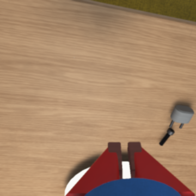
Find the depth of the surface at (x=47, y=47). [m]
The depth is 0.245 meters.
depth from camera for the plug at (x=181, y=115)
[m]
Estimated at 0.284 meters.
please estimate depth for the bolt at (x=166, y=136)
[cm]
32.4 centimeters or so.
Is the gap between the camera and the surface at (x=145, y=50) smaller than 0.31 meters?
yes
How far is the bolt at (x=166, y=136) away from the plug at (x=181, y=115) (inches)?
The distance is about 2.3 inches.
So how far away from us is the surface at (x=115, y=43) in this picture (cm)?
Looks like 24.4 centimeters.
